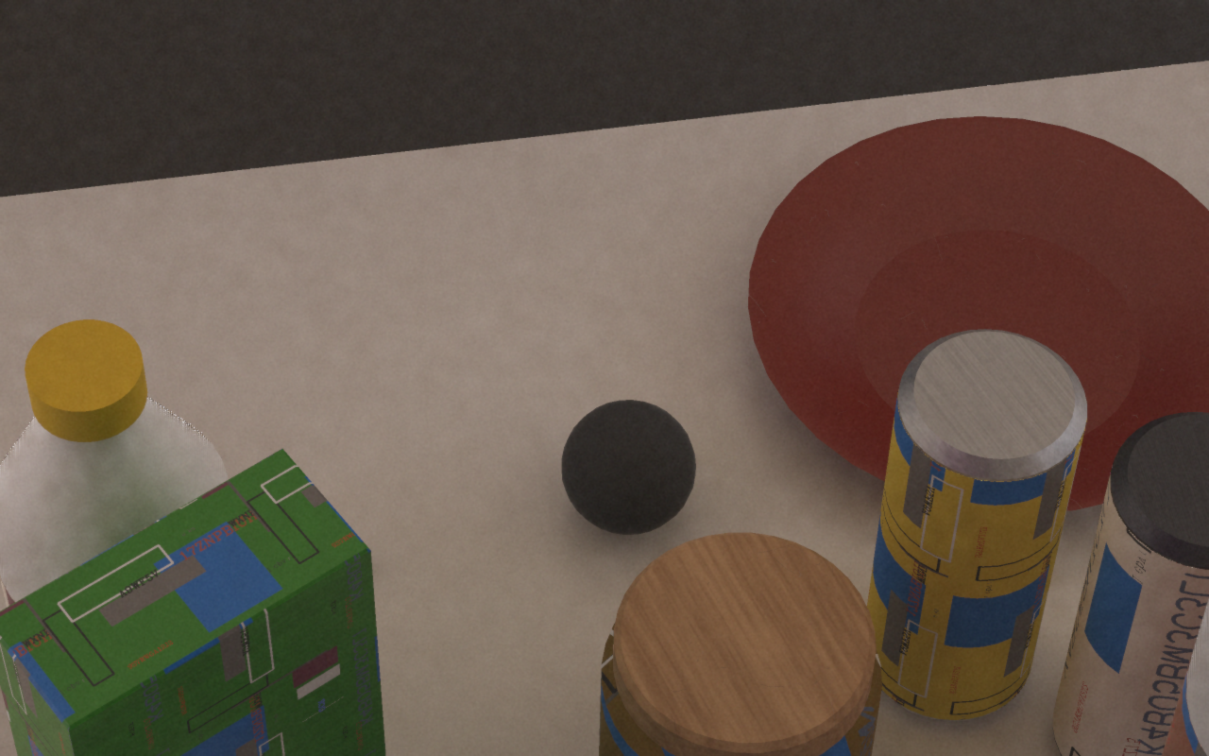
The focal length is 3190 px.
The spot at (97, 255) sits 109 centimeters from the camera.
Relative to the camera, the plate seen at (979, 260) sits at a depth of 109 centimeters.
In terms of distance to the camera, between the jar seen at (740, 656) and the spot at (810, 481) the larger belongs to the spot at (810, 481).
